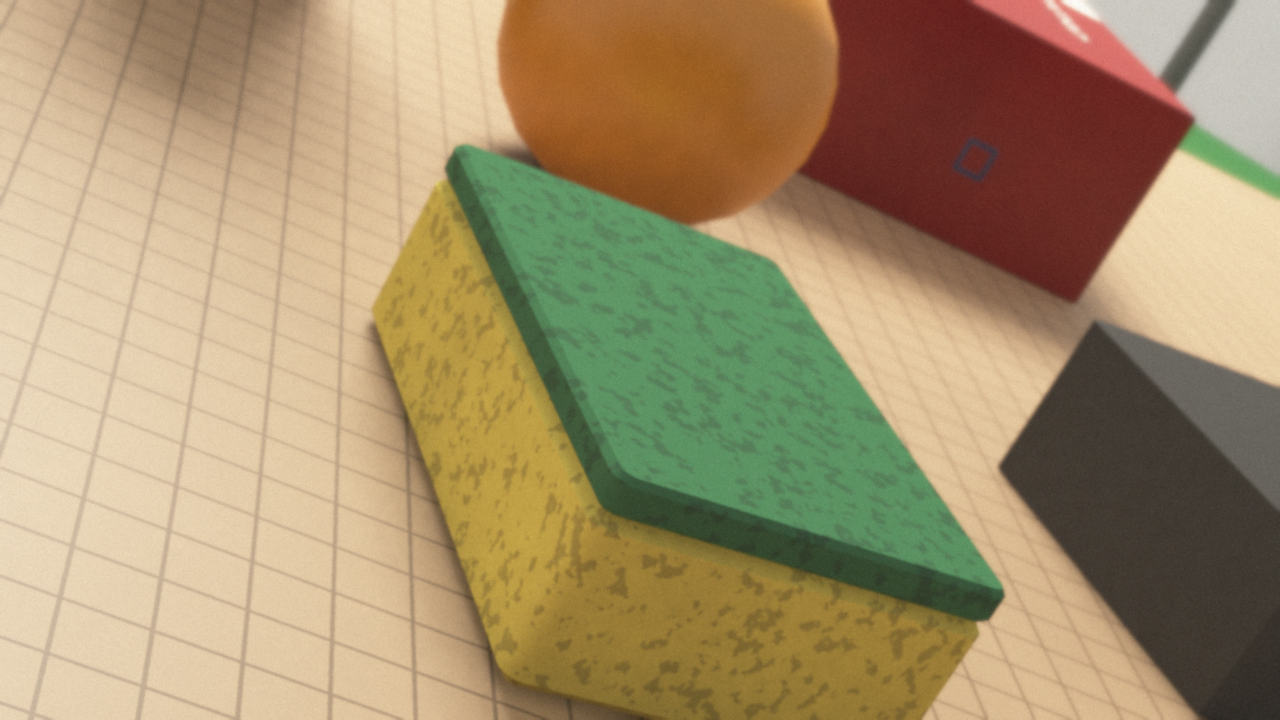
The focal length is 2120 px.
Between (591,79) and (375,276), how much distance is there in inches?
3.22

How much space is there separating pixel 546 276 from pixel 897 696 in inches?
3.14

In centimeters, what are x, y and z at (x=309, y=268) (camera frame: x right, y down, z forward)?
(-5.7, -1.6, 36.7)

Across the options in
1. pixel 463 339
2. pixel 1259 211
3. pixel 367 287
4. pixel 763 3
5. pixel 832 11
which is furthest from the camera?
pixel 1259 211

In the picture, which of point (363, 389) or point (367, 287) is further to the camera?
point (367, 287)

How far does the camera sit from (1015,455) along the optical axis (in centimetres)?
45.0

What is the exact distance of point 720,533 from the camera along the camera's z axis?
10.89 inches

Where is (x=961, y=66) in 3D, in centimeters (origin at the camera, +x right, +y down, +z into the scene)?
(8.7, -8.0, 57.5)

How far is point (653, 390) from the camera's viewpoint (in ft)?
0.976

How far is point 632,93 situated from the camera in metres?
0.435

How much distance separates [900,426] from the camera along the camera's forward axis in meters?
0.448

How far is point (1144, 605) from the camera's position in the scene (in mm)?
408

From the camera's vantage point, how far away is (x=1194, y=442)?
408 mm

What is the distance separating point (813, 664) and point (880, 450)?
0.042 meters

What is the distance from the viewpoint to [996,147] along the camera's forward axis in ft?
1.925

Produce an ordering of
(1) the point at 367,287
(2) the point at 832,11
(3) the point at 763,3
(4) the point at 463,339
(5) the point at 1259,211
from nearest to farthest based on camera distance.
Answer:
1. (4) the point at 463,339
2. (1) the point at 367,287
3. (3) the point at 763,3
4. (2) the point at 832,11
5. (5) the point at 1259,211

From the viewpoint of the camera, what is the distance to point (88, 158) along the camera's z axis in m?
0.360

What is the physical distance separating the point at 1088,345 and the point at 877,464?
13.8 centimetres

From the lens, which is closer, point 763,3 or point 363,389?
point 363,389

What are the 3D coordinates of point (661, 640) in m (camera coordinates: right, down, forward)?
(0.003, 0.037, 0.283)

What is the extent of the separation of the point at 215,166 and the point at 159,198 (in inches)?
1.02

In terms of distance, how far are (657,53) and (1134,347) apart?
4.51 inches

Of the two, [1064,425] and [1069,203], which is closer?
[1064,425]
